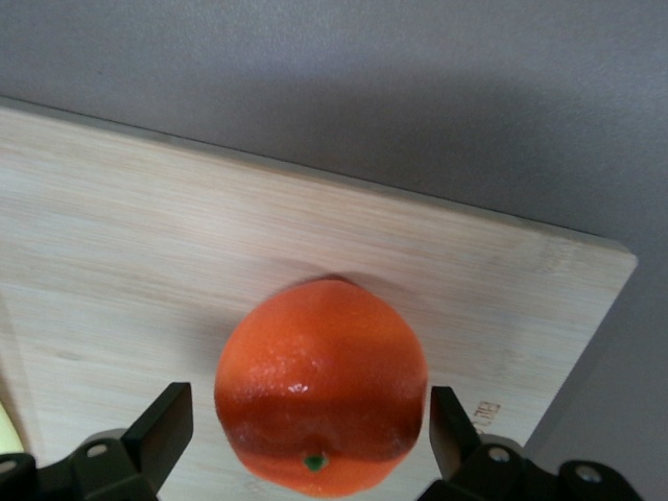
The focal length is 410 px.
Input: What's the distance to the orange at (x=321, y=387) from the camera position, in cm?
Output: 12.1cm.
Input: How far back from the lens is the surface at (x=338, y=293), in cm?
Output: 14.3cm.
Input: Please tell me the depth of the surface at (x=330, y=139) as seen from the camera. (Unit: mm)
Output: 152mm.
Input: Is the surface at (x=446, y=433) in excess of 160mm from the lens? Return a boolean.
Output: False
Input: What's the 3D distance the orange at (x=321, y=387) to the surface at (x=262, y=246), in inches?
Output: 2.4in.
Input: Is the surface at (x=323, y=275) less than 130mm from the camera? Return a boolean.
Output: False
